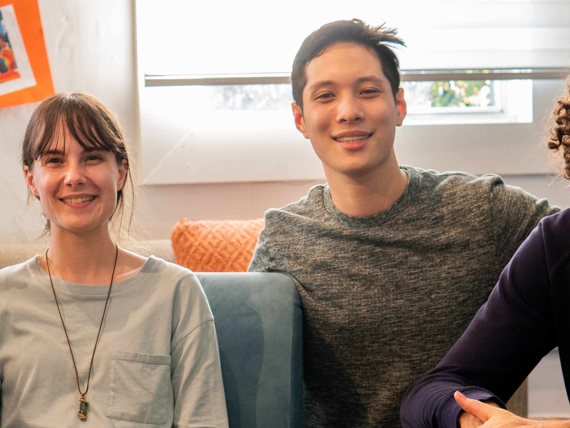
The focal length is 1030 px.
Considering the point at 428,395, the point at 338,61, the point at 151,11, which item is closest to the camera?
the point at 428,395

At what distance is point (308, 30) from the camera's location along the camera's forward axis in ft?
11.6

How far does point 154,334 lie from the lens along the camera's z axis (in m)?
1.81

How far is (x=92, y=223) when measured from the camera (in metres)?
1.81

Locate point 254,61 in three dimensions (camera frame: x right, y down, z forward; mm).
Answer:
(-105, -500, 3484)

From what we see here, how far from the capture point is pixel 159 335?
1812 millimetres

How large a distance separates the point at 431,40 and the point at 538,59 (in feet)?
1.22

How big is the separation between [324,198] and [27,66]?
156cm

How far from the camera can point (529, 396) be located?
139 inches

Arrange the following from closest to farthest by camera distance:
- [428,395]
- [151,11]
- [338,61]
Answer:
[428,395] < [338,61] < [151,11]

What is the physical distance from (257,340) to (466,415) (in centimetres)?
46

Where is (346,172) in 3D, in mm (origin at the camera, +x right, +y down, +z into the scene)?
(116, -78, 2054)

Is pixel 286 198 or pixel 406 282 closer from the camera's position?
pixel 406 282

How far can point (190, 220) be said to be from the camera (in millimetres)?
3385

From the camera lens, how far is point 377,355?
77.7 inches

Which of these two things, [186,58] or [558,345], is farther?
[186,58]

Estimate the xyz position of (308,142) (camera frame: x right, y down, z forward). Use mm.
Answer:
(76, -236, 3529)

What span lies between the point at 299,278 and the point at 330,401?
0.25 meters

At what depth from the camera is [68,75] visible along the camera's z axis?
3.37m

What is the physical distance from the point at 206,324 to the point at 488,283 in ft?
1.82

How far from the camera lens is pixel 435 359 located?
197 cm

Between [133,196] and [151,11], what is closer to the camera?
[133,196]

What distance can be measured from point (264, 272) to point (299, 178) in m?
1.51
